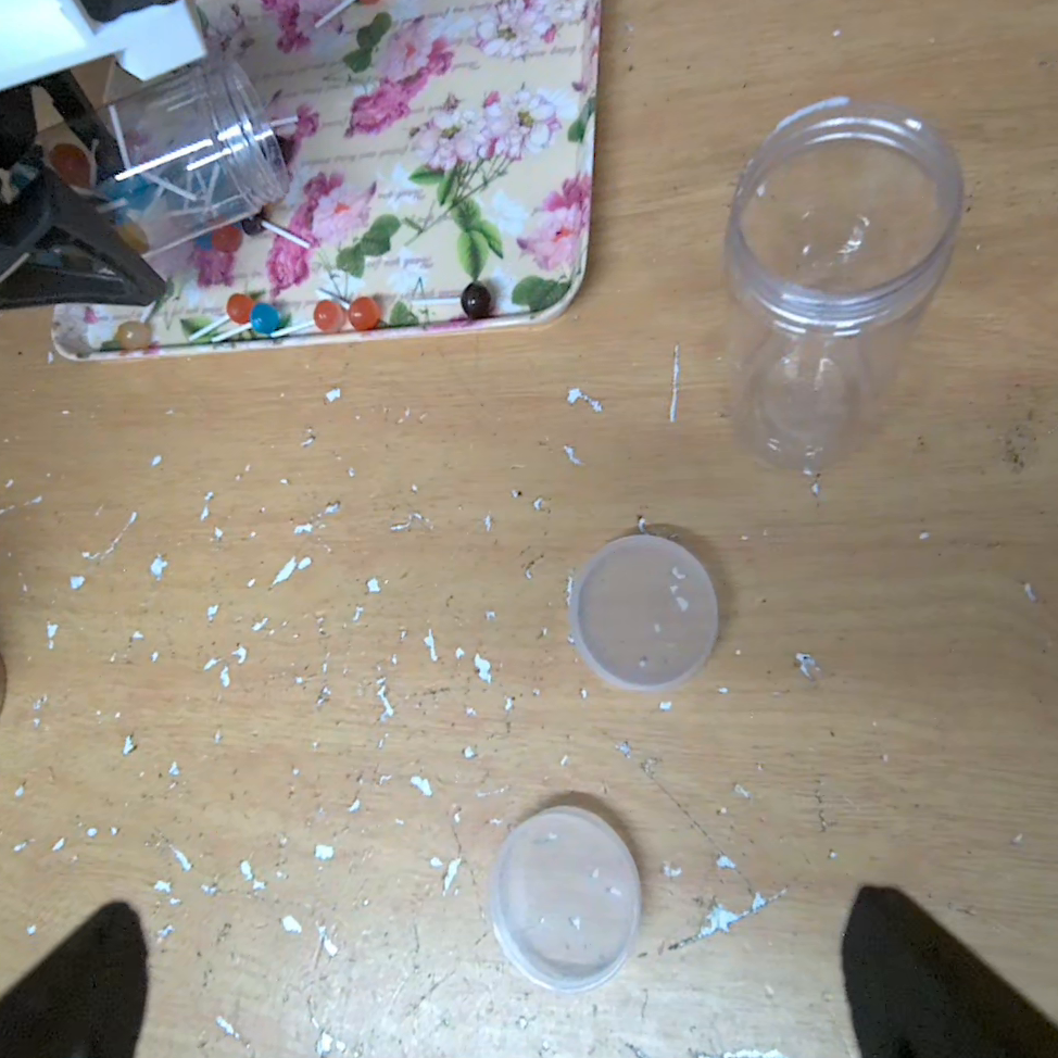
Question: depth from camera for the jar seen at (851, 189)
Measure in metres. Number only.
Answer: 0.182

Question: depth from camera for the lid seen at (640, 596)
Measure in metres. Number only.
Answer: 0.275

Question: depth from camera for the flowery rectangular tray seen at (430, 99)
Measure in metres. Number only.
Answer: 0.368

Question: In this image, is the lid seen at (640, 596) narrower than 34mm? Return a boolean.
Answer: false

